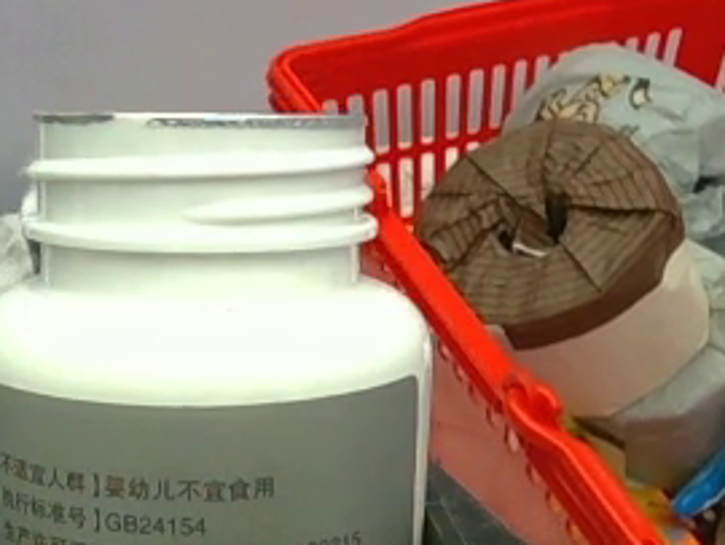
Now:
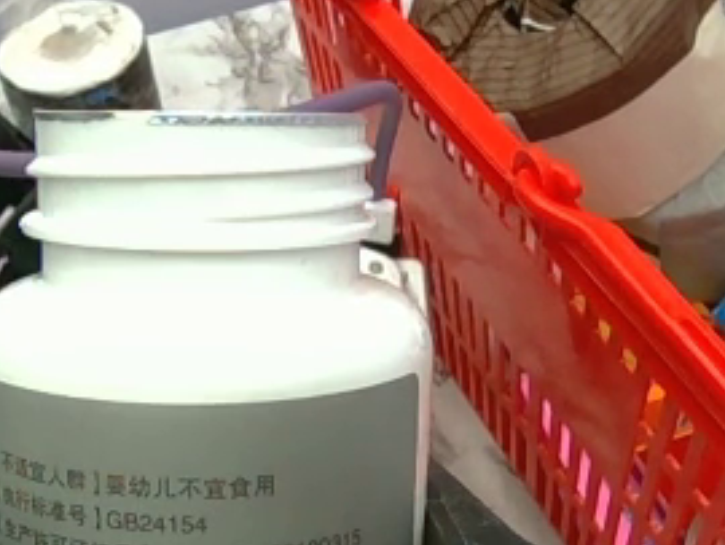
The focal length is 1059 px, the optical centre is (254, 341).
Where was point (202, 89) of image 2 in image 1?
hidden
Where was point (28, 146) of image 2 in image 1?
hidden
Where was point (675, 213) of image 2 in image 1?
[640, 415]
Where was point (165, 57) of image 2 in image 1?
hidden
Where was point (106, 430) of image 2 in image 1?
moved
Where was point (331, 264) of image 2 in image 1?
moved
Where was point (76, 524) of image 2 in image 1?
moved
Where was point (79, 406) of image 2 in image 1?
moved
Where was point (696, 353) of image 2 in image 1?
out of view
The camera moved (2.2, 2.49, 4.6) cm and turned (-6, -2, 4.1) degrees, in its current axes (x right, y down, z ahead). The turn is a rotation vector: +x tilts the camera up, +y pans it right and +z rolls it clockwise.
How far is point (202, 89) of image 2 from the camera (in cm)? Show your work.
In image 1: hidden, so can't triangulate
Depth by eye ~ 81.5 cm
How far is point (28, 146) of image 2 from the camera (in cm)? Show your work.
In image 1: hidden, so can't triangulate
Depth by eye ~ 43.3 cm
